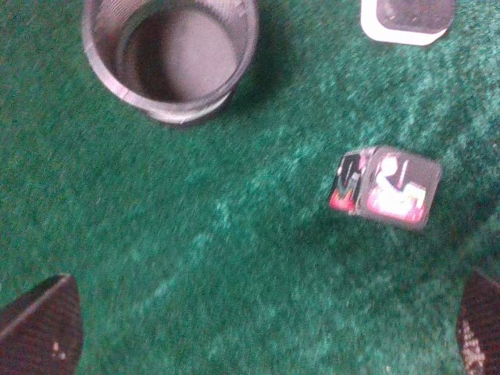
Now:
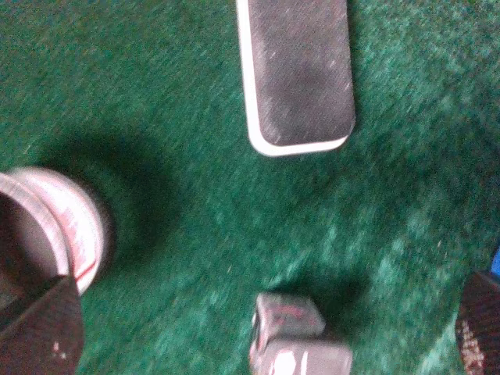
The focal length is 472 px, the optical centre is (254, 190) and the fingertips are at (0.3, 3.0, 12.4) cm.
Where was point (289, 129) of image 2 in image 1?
[402, 12]
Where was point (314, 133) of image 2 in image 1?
[421, 19]
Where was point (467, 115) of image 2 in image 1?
out of view
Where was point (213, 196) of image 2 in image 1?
[321, 66]
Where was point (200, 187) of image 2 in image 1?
[312, 56]
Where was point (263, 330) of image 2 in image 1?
[366, 152]
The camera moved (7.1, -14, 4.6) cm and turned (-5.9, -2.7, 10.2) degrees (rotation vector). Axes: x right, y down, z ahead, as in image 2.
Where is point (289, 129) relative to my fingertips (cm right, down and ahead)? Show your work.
Same point in image 1: (402, 12)
Lens distortion: small
Corrected for the turn = (402, 12) rotated by (5.9, 2.7, -10.2) degrees = (394, -76)
Shift in y = -76 - 129 = -205 px
Pixels from centre = -76 - 190 = -266 px
Depth = (focal length * move down - pixels from centre * move ahead) / shift = (472 * (-14) - (-266) * 4.6) / (-205) = (-6608 - (-1223.6)) / (-205) = -5384.4 / (-205) = 26.3 cm
Right of the camera = (x - centre x) * depth / focal length = (289 - 254) * 26.3 / 472 = 2.0 cm
Down from the camera = (y - centre y) * depth / focal length = (129 - 190) * 26.3 / 472 = -3.4 cm
From the fingertips = (right, down, depth) - fingertips = (2.0, -3.4, 26.3) - (0.3, 3.0, 12.4) = (1.7, -6.4, 13.9) cm
Between the fingers? no
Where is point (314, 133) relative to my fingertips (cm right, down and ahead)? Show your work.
Same point in image 1: (421, 19)
Lens distortion: small
Corrected for the turn = (421, 19) rotated by (5.9, 2.7, -10.2) degrees = (415, -73)
Shift in y = -73 - 133 = -206 px
Pixels from centre = -73 - 190 = -263 px
Depth = (focal length * move down - pixels from centre * move ahead) / shift = (472 * (-14) - (-263) * 4.6) / (-206) = (-6608 - (-1209.8)) / (-206) = -5398.2 / (-206) = 26.2 cm
Right of the camera = (x - centre x) * depth / focal length = (314 - 254) * 26.2 / 472 = 3.3 cm
Down from the camera = (y - centre y) * depth / focal length = (133 - 190) * 26.2 / 472 = -3.2 cm
From the fingertips = (right, down, depth) - fingertips = (3.3, -3.2, 26.2) - (0.3, 3.0, 12.4) = (3.0, -6.2, 13.8) cm
Between the fingers? no
